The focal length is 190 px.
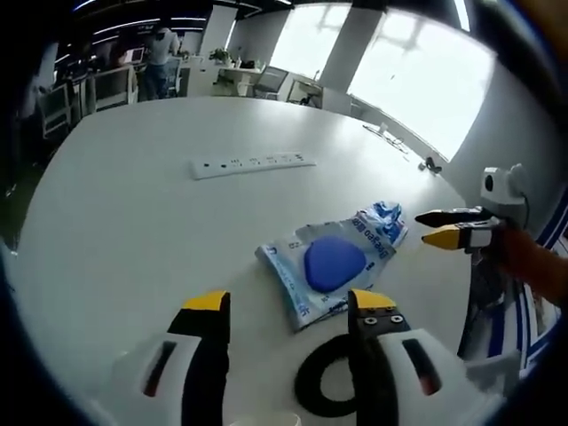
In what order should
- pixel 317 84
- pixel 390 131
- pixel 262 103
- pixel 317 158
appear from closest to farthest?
1. pixel 317 158
2. pixel 262 103
3. pixel 390 131
4. pixel 317 84

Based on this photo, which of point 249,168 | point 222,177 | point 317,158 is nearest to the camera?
point 222,177

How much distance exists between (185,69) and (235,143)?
2.76 metres

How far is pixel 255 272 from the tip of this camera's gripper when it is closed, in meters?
0.10

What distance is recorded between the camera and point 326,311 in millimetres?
195

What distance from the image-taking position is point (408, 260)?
322 millimetres

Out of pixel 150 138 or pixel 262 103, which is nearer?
pixel 150 138

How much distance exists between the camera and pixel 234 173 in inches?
13.34

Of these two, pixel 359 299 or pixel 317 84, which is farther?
pixel 317 84

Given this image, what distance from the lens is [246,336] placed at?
159mm

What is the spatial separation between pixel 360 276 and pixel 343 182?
10.16 inches

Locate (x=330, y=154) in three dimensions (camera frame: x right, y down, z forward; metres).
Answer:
(0.128, -0.175, 0.554)

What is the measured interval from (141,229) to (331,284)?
0.874 ft

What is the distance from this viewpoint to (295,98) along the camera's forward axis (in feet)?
9.00

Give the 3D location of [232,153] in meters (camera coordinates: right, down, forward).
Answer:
(-0.124, -0.126, 0.384)

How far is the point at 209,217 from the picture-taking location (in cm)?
25.1

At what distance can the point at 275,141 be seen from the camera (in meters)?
0.50

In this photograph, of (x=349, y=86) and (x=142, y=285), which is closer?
(x=142, y=285)

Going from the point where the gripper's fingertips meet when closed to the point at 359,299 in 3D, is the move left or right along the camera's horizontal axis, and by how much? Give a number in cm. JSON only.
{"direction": "right", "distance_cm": 4.3}

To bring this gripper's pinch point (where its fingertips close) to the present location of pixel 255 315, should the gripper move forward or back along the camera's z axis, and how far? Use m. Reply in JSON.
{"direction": "forward", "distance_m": 0.055}

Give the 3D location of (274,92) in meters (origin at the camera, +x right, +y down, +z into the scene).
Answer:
(-0.199, -1.598, 2.156)

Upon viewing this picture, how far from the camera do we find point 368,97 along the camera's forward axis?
2.18m

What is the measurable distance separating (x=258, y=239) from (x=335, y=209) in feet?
0.57

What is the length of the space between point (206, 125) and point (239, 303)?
475mm

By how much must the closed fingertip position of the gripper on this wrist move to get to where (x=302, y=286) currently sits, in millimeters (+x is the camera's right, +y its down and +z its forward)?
(18, 41, 92)

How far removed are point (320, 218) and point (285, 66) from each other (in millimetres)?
4166

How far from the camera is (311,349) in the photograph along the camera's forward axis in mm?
166
